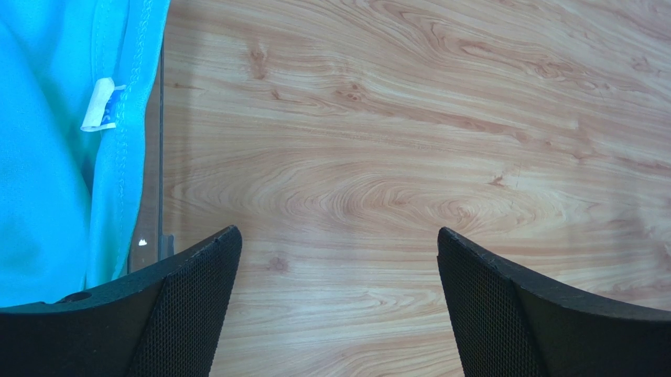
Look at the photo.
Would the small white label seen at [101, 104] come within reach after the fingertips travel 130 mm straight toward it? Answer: No.
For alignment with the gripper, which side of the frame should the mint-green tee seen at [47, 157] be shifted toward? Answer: Right.
